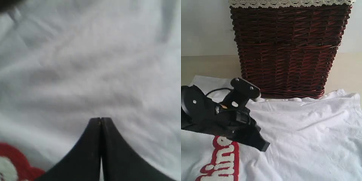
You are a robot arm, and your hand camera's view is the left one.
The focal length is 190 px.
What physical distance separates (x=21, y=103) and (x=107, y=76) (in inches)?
3.26

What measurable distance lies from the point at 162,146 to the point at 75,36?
0.133 meters

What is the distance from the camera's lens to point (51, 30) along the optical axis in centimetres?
18.9

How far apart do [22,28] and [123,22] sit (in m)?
0.103

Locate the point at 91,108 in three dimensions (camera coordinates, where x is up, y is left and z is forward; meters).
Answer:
(-0.016, -0.001, 0.172)

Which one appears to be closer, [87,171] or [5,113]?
[87,171]

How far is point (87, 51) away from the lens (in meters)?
0.183

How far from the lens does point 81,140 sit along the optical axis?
0.292 ft

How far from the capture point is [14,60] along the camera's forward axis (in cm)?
18.2

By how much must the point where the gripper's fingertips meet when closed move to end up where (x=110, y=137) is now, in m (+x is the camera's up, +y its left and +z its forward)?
(0.004, -0.002, -0.030)

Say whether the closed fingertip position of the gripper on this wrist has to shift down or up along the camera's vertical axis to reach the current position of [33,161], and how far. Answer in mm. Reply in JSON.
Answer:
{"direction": "down", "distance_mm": 33}

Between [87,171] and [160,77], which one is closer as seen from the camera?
[87,171]

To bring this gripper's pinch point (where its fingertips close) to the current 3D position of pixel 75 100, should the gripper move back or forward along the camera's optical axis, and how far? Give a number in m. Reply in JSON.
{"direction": "forward", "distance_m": 0.053}

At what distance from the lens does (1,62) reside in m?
0.182

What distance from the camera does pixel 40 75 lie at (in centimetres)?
18.0

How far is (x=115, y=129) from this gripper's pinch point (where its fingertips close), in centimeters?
2.4

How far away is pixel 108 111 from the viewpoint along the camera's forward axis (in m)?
0.171

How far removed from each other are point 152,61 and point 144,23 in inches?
1.64

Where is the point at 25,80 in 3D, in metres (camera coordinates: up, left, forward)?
(0.010, 0.061, 0.179)

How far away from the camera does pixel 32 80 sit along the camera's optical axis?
0.586ft

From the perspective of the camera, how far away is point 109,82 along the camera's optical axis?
0.177m

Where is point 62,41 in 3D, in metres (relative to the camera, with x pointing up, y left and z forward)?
(0.049, 0.028, 0.186)

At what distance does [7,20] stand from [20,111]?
94 millimetres

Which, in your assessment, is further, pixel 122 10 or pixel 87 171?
pixel 122 10

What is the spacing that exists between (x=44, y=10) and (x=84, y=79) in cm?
8.7
